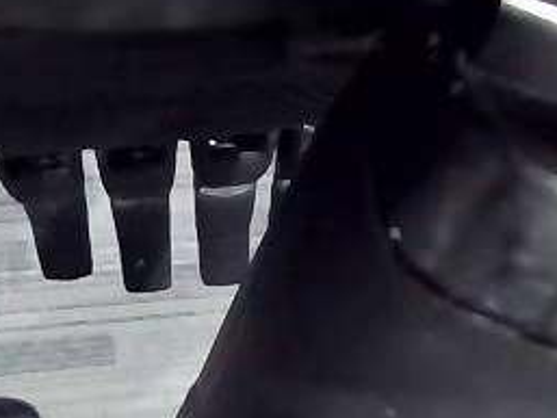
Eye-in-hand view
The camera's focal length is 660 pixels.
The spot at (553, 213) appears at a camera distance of 39 millimetres.
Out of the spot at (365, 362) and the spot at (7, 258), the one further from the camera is the spot at (7, 258).
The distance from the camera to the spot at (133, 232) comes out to 163 millimetres.
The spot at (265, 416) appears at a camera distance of 53 millimetres.
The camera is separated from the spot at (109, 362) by 603 millimetres.
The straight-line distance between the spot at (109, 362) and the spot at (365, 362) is 597 millimetres.
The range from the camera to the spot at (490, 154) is 39 millimetres.
